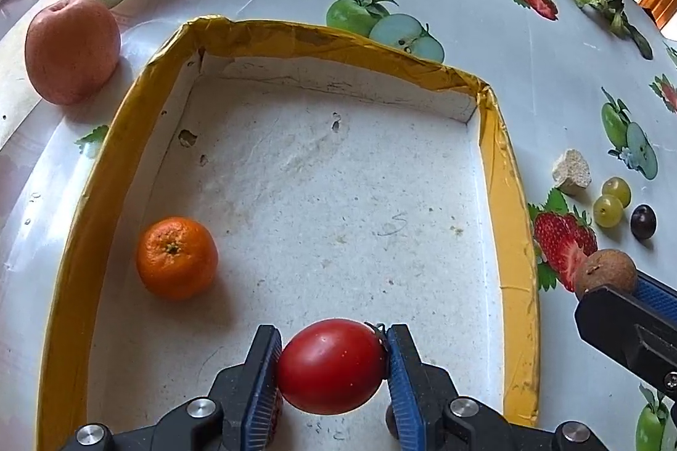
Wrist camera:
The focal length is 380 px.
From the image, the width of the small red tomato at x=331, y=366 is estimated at 3.2 cm.
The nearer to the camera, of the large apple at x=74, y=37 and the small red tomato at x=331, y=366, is the small red tomato.
